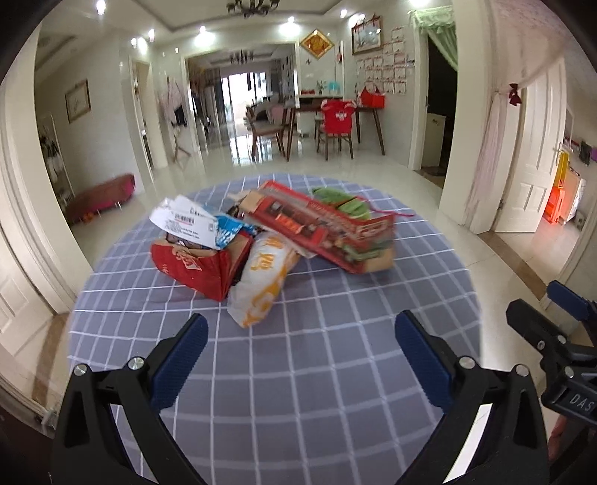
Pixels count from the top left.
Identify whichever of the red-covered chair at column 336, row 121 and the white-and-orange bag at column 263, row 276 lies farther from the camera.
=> red-covered chair
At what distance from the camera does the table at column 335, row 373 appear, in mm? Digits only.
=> 154
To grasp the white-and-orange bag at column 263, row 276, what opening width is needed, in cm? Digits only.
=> 4
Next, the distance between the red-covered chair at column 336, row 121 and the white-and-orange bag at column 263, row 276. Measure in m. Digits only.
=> 2.84
